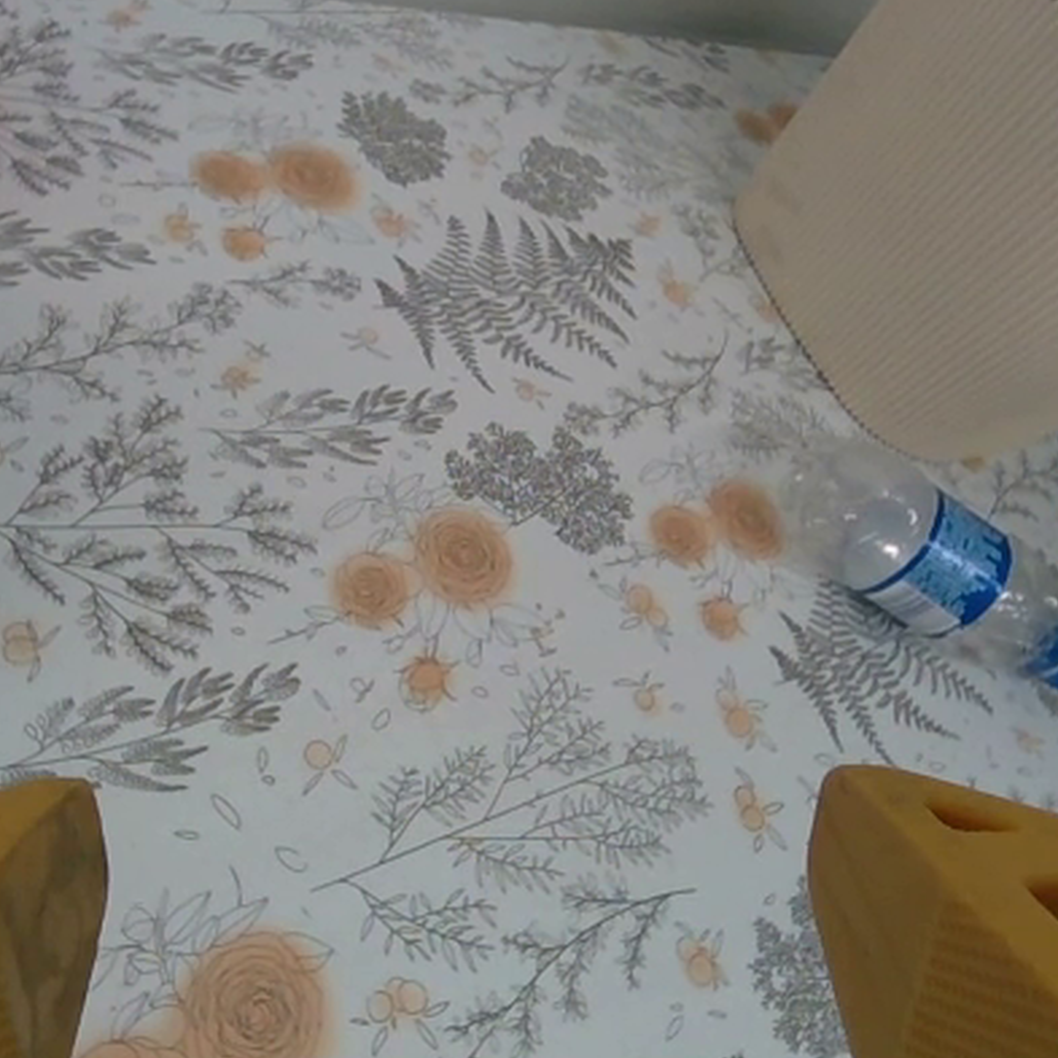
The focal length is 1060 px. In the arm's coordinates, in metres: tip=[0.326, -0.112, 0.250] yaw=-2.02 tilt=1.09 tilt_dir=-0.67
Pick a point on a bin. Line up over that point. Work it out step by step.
Bin: pixel (1040, 162)
Going straight down, the gripper lands at: (112, 1050)
Gap right in the image ≈ 0.297 m
Gap up in the image ≈ 0.307 m
Image right, in the arm's axes = (cos(yaw), sin(yaw)) = (cos(-2.02), sin(-2.02)) = (-0.434, -0.901)
Image up, in the arm's axes = (-sin(yaw), cos(yaw)) = (0.901, -0.434)
Move = gap right × image right + gap up × image up = 0.297 × (-0.434, -0.901) + 0.307 × (0.901, -0.434) = (0.148, -0.401) m
Goal = tip + move = (0.326, -0.112) + (0.148, -0.401) = (0.474, -0.513) m
Length of the move = √(0.148² + (-0.401)²) = 0.427 m
Already lined up (within 0.02 m)? 0.427 ≥ 0.02, so no
